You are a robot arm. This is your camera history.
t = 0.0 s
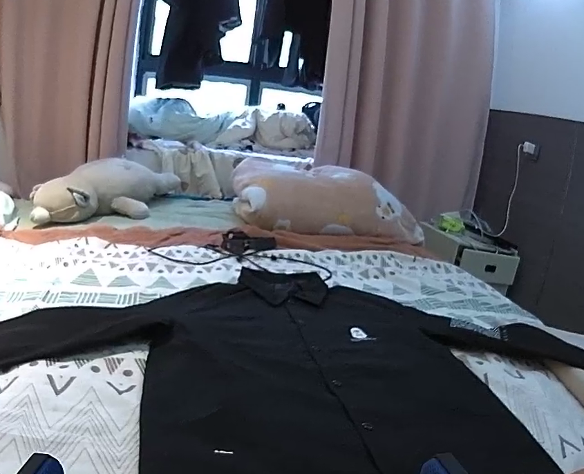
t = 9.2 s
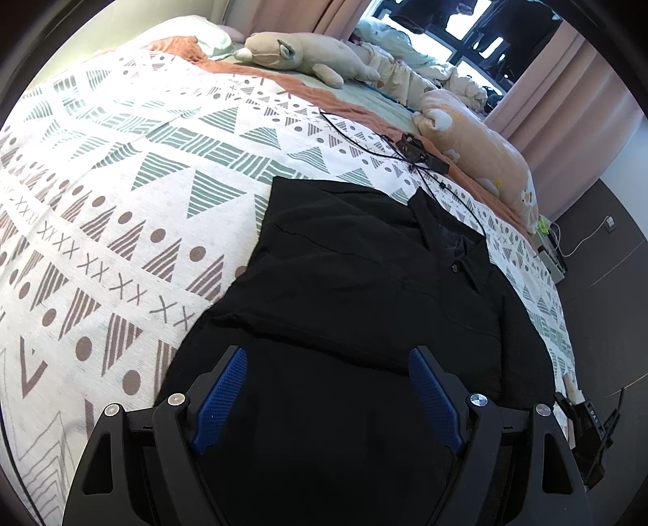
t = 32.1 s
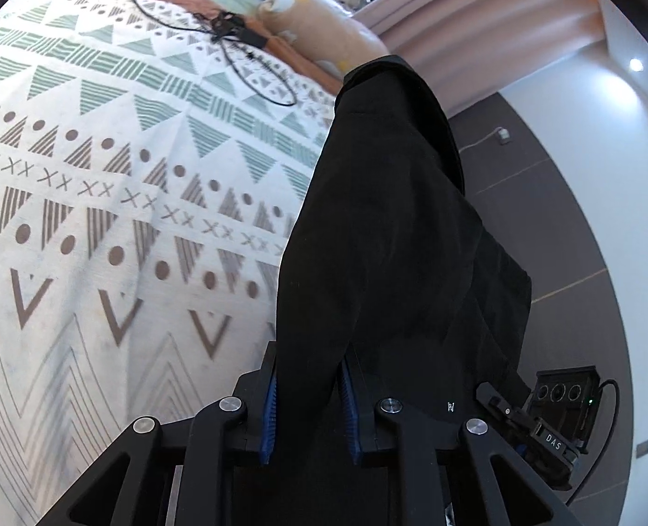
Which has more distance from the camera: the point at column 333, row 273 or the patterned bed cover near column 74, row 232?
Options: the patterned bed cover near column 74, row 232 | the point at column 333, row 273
the patterned bed cover near column 74, row 232

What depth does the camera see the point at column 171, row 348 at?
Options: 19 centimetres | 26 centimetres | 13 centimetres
19 centimetres

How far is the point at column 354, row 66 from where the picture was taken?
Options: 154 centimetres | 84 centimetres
84 centimetres

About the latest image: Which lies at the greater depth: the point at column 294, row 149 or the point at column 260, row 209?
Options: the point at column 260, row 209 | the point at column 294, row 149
the point at column 294, row 149

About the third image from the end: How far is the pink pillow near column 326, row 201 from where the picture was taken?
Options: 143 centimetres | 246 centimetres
143 centimetres

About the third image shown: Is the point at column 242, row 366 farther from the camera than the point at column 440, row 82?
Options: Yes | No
No

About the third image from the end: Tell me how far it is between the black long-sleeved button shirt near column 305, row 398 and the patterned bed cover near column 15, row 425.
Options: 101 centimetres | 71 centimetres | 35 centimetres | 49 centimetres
35 centimetres

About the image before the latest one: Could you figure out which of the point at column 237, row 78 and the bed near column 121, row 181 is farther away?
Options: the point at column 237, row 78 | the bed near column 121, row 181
the point at column 237, row 78

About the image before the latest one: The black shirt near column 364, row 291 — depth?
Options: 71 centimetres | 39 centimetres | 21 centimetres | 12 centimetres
21 centimetres

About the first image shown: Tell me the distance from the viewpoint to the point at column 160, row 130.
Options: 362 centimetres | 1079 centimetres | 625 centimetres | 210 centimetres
210 centimetres

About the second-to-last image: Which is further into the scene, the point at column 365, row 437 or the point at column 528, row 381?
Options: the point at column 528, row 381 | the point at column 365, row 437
the point at column 528, row 381

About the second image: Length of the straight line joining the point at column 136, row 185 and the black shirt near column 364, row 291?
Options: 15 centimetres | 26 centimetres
26 centimetres

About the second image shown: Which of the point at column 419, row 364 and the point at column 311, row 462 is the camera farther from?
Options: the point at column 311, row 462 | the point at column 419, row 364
the point at column 311, row 462

